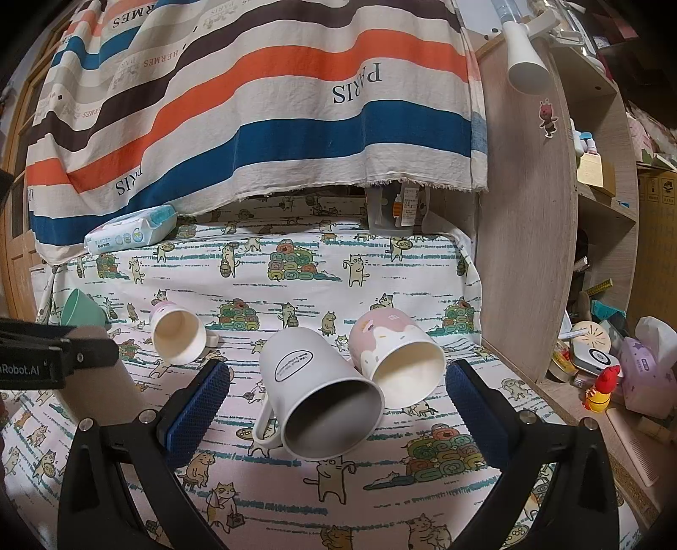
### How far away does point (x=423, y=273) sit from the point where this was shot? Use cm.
40.8

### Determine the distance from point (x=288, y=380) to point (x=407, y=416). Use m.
0.131

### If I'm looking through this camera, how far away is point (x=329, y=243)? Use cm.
38.6

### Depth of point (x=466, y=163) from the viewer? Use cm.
32.0

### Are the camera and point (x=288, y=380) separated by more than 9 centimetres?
yes

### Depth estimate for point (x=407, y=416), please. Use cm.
22.9

